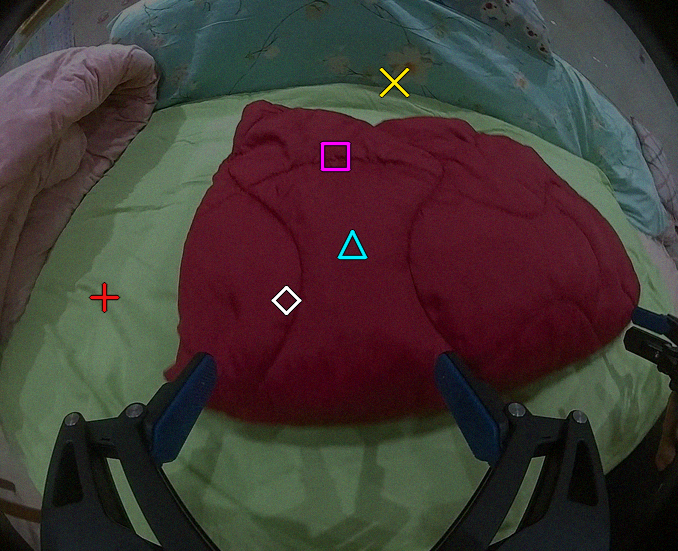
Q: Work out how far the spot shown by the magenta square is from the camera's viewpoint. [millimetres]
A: 186 millimeters
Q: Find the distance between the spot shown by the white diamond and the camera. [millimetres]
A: 122 millimeters
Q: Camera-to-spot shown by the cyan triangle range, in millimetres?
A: 135 millimeters
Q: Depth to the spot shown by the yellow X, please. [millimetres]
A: 431 millimeters
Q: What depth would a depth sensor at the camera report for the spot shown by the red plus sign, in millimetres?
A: 183 millimeters
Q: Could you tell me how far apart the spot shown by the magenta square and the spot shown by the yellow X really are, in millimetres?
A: 412 millimeters
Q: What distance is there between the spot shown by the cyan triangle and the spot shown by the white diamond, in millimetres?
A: 44 millimeters
